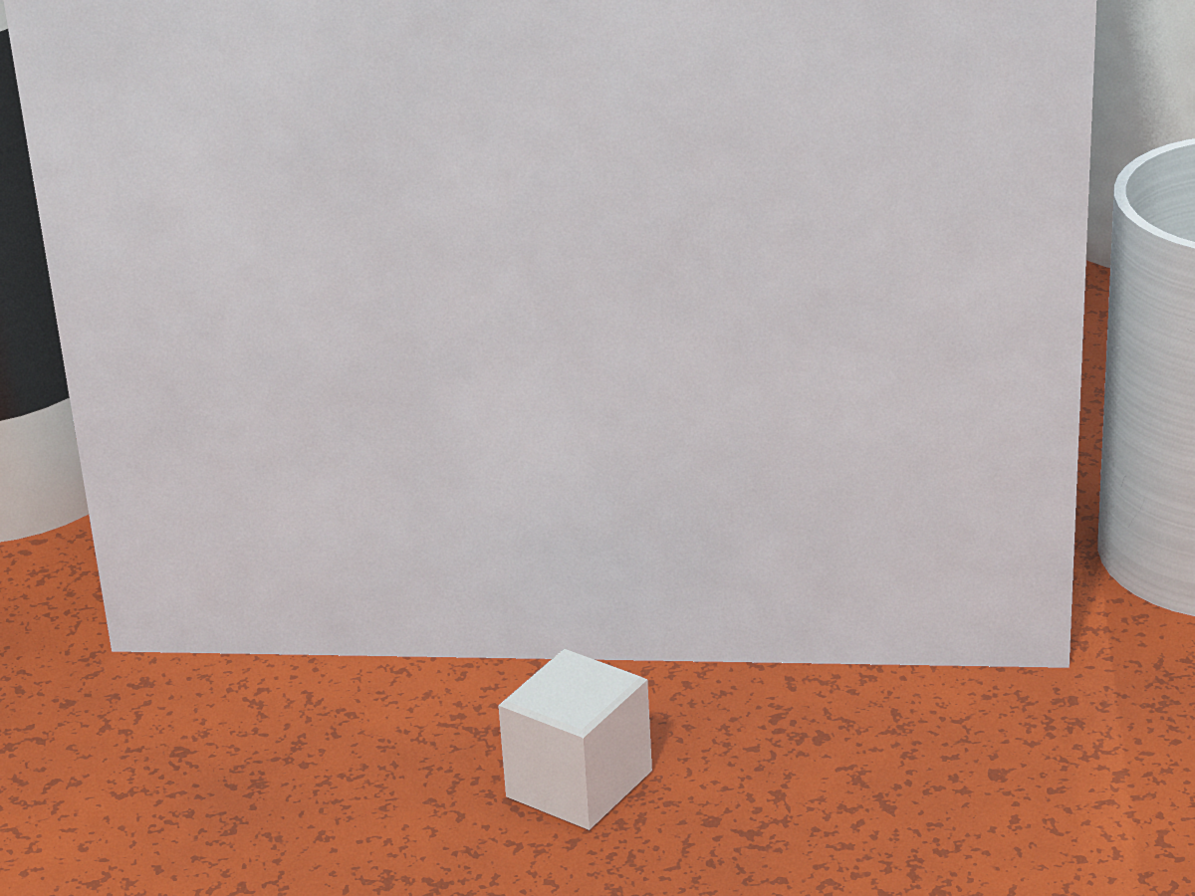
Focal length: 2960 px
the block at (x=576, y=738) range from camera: 72.1 cm.
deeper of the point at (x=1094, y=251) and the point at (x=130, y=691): The point at (x=1094, y=251).
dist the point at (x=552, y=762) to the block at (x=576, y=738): 1.3 cm.
